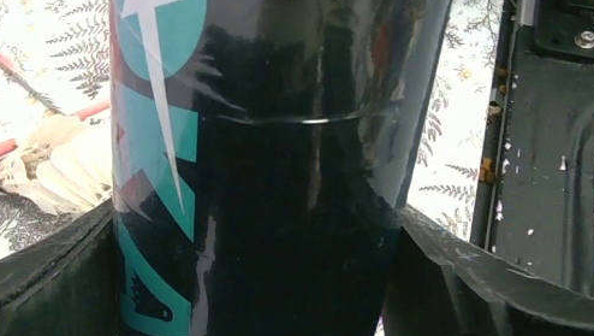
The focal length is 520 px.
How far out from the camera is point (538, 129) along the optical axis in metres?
0.38

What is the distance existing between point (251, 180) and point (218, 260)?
0.02 m

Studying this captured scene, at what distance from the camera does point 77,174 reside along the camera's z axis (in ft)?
1.01

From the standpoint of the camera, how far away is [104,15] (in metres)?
0.46

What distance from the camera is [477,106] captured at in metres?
0.39

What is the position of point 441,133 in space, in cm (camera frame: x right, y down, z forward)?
(10.4, -2.6, 37.9)

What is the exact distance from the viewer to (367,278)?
4.13 inches

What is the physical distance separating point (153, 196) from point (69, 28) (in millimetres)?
419

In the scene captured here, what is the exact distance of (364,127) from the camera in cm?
8.6

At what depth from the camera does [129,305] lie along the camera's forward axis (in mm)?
114

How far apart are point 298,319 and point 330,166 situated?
33 millimetres

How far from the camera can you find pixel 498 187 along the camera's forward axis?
0.35 metres

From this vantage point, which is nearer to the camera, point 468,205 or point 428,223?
point 428,223

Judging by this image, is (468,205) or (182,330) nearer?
(182,330)

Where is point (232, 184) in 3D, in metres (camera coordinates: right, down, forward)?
(-0.011, 0.003, 0.087)

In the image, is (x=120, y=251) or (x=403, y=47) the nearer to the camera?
(x=403, y=47)

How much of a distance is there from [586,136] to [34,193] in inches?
14.61
